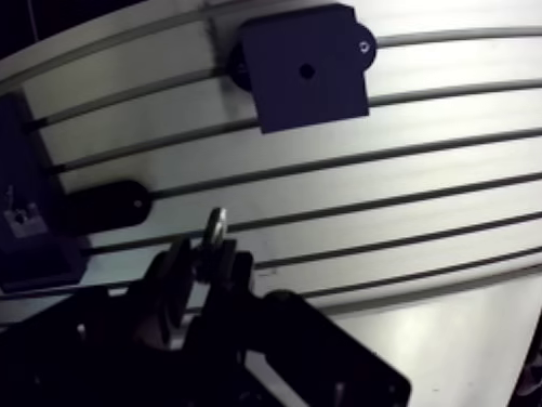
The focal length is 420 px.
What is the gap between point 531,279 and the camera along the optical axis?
1.378ft

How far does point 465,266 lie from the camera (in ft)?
1.406

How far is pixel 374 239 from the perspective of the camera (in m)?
0.407

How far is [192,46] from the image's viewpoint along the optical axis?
1.036ft

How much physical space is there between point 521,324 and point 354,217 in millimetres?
296

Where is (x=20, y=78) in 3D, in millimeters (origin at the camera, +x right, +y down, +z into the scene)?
(-240, -121, 331)

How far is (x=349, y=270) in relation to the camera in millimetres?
427

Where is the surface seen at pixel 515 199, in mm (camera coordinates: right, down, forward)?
(256, -5, 380)

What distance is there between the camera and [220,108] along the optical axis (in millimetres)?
343

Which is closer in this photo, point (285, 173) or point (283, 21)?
point (283, 21)

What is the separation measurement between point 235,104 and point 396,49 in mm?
142

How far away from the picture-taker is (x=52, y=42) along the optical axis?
310mm

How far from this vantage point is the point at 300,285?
43.9 cm

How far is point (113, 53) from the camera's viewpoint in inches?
12.52

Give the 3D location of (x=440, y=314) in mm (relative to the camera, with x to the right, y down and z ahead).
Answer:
(200, 130, 448)

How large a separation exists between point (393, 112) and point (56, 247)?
371 mm

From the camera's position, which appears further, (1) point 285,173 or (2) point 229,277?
(1) point 285,173

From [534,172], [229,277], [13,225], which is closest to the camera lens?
[229,277]

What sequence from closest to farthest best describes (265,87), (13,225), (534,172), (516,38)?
(265,87) < (516,38) < (534,172) < (13,225)

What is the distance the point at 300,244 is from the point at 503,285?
0.824 ft

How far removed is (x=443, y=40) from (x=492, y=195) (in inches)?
6.59

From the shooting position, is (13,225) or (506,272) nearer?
(13,225)

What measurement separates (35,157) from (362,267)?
35.4cm
